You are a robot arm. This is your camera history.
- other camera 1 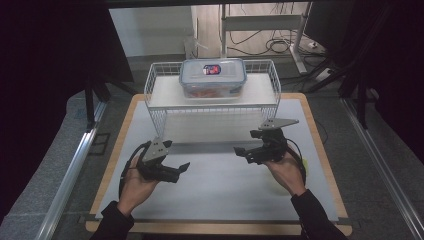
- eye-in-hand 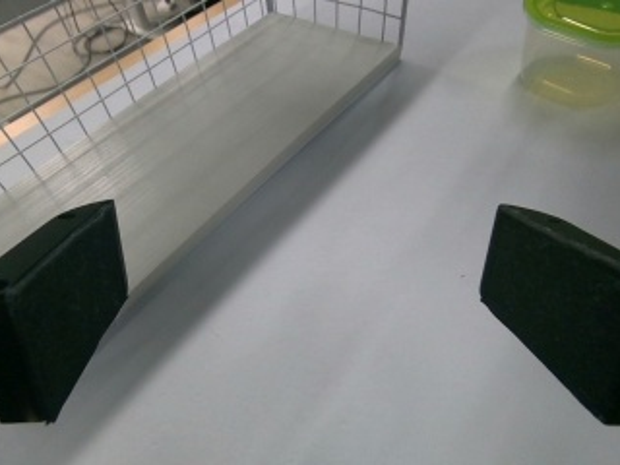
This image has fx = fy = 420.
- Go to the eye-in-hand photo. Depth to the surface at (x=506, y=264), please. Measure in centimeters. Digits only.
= 9.6
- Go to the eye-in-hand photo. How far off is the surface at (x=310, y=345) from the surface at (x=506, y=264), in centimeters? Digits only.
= 14.9
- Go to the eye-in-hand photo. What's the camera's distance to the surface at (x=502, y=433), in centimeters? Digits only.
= 19.9
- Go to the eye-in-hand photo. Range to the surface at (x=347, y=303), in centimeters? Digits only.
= 24.3
